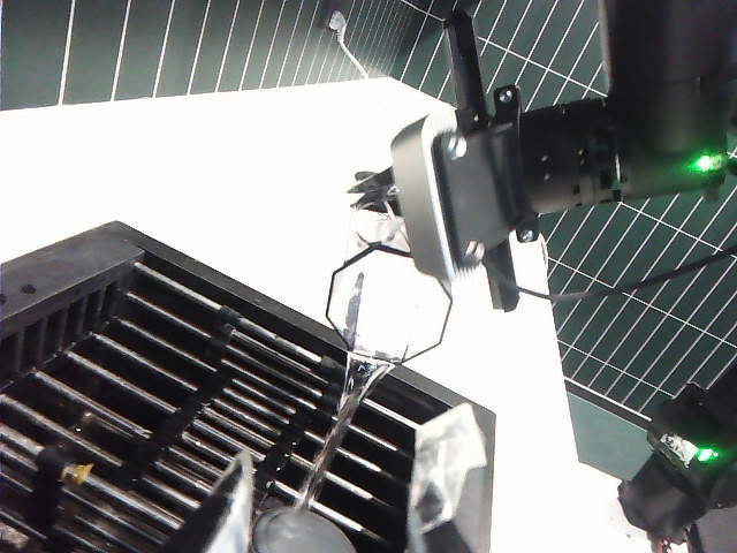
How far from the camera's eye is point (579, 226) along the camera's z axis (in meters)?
2.01

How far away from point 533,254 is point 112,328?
2.391 ft

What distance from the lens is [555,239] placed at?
204.3 cm

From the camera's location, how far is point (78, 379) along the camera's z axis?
0.42 meters

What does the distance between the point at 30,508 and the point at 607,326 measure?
218.8cm

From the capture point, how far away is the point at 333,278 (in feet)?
1.03

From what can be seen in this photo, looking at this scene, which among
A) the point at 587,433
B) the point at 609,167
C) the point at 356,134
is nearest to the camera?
the point at 609,167

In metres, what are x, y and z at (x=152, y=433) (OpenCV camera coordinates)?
(-0.170, 0.118, 0.397)

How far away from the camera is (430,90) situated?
1951 millimetres

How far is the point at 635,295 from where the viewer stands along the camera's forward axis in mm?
2089

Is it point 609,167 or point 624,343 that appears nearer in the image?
point 609,167

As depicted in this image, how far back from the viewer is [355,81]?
1.54 m

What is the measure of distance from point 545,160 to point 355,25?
1165 millimetres

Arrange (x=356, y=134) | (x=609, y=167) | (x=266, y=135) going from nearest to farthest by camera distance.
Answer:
(x=609, y=167)
(x=266, y=135)
(x=356, y=134)

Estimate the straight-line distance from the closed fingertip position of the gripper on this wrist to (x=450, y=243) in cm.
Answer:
14.7

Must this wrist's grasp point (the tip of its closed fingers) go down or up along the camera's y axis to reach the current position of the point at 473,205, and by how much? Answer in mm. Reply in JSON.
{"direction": "up", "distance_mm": 70}

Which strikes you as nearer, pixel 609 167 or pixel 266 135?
pixel 609 167

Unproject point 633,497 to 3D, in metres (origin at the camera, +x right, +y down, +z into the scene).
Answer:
(0.249, 0.214, 0.512)

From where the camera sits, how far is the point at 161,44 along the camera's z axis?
637mm

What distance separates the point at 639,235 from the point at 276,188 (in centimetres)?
167.4

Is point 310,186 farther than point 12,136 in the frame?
Yes

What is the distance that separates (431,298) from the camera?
12.26 inches

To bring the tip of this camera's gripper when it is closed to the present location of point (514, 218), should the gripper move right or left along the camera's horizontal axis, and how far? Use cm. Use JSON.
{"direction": "right", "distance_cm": 8.3}

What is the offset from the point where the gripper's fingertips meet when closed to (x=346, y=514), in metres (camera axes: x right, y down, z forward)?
(-0.016, 0.145, 0.312)

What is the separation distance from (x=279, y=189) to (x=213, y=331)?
321mm

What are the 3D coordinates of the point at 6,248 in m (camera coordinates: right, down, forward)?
(-0.287, -0.023, 0.405)

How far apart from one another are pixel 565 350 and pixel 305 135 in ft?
5.43
